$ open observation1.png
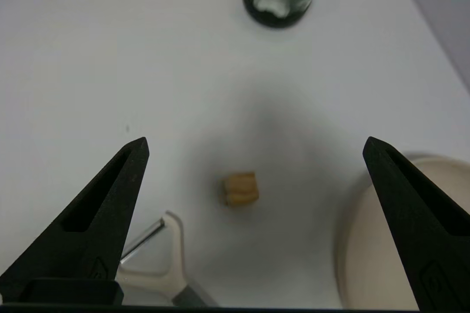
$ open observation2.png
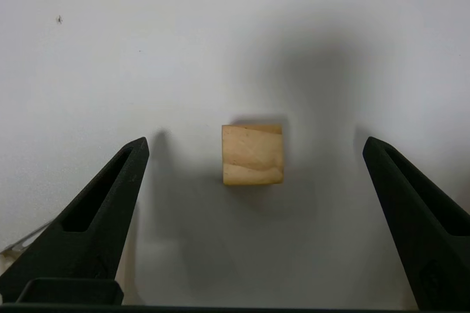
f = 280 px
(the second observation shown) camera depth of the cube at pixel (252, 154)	12.5 cm
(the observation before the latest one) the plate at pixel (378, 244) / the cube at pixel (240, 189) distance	15.4 cm
